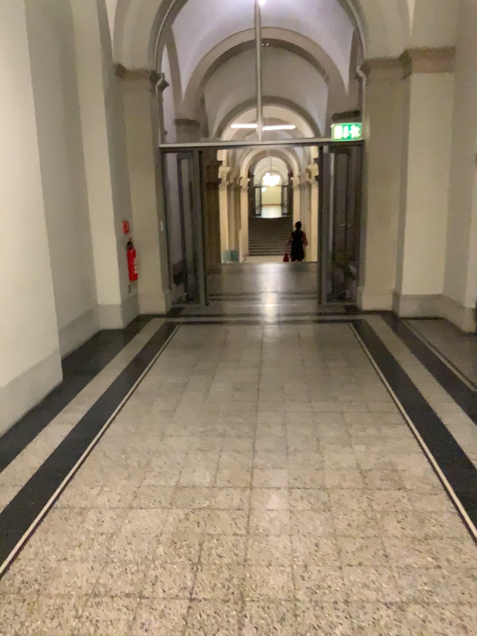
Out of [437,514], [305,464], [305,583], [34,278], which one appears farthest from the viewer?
[34,278]

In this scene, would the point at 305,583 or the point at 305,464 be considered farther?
the point at 305,464

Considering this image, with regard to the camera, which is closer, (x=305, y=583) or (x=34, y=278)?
(x=305, y=583)

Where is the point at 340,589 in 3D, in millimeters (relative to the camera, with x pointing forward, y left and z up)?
(2092, -403, -1088)

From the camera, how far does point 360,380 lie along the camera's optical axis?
14.2ft

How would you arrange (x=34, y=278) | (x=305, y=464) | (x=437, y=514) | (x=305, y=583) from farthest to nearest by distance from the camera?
(x=34, y=278), (x=305, y=464), (x=437, y=514), (x=305, y=583)

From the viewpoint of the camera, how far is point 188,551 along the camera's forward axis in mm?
2324

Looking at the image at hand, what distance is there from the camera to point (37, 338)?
13.2ft

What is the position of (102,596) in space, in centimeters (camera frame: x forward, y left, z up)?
(208, 53, -111)

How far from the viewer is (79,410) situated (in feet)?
12.8

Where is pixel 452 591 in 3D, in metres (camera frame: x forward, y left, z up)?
(2.05, -0.82, -1.08)

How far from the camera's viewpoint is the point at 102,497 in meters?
2.76

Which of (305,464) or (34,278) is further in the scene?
(34,278)

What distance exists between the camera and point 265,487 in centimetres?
282

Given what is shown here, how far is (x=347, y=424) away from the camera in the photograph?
11.6 feet

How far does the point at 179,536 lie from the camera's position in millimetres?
2428

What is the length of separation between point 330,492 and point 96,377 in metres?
2.50

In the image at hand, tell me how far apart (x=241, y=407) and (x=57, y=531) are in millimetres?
1664

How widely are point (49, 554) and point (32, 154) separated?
275 centimetres

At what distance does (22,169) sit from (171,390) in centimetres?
196

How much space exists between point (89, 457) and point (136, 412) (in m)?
0.67

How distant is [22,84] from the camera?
12.3ft

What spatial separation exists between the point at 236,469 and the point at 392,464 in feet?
2.89
